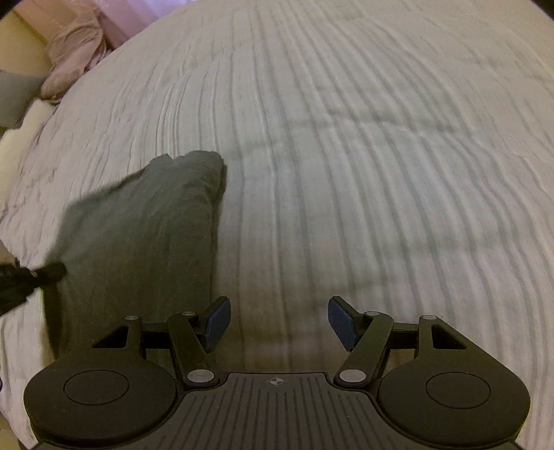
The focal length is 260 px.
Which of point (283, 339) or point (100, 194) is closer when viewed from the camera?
point (283, 339)

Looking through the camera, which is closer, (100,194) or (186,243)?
(186,243)

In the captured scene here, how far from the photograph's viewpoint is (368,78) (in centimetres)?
18.3

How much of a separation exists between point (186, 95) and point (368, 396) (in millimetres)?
326

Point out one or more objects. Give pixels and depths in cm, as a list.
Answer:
- garment (145, 235): 17.0 cm

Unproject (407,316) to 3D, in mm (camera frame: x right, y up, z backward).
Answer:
(67, -41, -120)

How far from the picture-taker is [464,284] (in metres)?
0.113

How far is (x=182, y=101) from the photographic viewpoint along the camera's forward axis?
257 mm

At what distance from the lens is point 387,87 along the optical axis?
0.174 metres

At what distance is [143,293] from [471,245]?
0.679 ft

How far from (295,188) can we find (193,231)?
0.252 ft

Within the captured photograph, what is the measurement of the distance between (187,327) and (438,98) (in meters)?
0.229

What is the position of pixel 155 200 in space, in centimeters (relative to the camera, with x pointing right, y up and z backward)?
(-10.8, 3.4, -20.2)

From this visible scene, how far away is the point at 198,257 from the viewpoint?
6.34 inches

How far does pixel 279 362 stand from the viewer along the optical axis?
0.434ft

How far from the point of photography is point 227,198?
0.184 metres

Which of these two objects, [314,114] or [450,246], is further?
[314,114]

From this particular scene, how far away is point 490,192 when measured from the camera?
0.401 ft
